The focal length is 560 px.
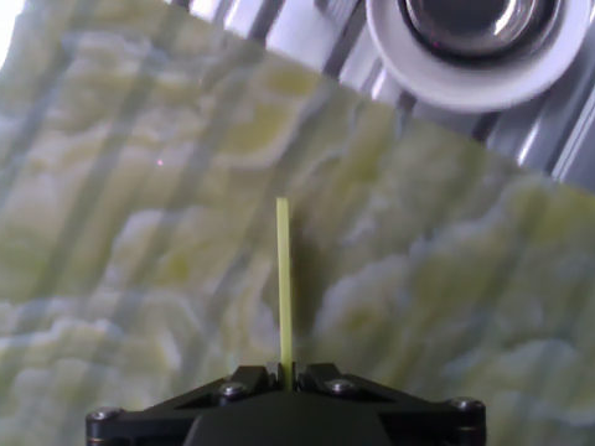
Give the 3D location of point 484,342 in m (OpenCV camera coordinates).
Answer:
(0.091, 0.058, 0.275)

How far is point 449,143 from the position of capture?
0.269 meters

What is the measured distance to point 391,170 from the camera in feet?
0.881

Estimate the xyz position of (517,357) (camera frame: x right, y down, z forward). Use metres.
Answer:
(0.107, 0.066, 0.275)

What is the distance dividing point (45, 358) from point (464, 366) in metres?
0.203

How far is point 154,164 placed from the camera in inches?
10.50

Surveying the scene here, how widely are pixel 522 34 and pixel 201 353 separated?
209mm

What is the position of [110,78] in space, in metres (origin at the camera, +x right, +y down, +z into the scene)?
(-0.088, -0.068, 0.264)

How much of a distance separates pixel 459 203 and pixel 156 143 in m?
0.148

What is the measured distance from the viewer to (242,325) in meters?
0.272

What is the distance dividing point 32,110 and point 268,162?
113mm

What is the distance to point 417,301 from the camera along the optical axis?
0.894ft

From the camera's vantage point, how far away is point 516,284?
0.896ft

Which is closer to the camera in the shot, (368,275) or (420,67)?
(420,67)

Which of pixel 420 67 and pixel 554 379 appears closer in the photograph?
pixel 420 67

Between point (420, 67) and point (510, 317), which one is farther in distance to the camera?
point (510, 317)

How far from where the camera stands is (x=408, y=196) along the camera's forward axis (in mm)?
269

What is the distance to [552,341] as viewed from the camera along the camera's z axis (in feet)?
0.903

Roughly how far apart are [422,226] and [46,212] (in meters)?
0.180

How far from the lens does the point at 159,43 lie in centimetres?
26.3

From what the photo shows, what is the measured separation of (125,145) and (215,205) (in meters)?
0.051
